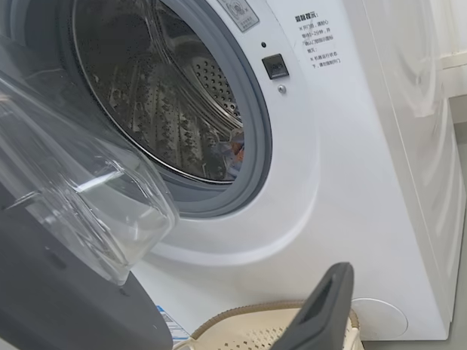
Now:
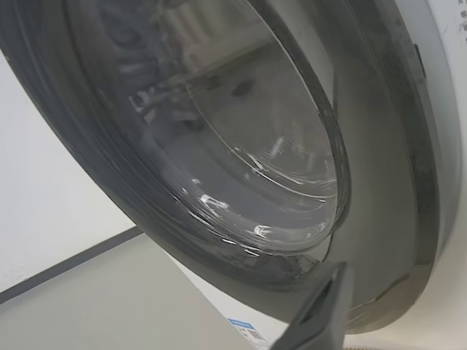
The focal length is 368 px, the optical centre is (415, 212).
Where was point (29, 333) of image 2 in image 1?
out of view
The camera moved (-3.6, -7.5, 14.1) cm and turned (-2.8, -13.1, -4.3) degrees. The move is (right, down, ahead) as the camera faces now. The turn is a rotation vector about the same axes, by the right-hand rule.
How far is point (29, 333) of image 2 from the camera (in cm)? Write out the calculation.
Match in image 1: out of view, so can't triangulate
Estimated depth ≈ 104.0 cm
